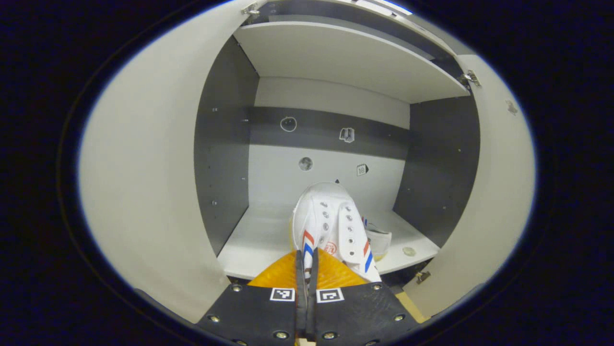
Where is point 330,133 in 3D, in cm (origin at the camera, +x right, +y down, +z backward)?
(4.2, -8.2, -26.3)

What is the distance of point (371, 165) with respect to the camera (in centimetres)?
28.6

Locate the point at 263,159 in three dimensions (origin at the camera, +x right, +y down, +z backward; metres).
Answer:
(-0.078, -0.029, -0.264)

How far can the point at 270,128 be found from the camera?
250 millimetres

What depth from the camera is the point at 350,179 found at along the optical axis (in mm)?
291

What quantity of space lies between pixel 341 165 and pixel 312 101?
145mm

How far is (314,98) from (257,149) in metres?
0.147

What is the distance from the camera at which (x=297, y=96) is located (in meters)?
0.241

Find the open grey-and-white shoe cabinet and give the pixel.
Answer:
[225, 144]

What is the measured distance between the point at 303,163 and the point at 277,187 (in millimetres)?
70

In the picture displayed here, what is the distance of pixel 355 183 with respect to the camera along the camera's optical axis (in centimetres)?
29.5

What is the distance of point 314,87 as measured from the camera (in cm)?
23.9

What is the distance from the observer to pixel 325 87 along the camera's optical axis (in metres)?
0.241

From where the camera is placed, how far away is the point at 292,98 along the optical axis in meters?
0.241

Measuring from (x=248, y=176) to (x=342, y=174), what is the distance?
17.6cm
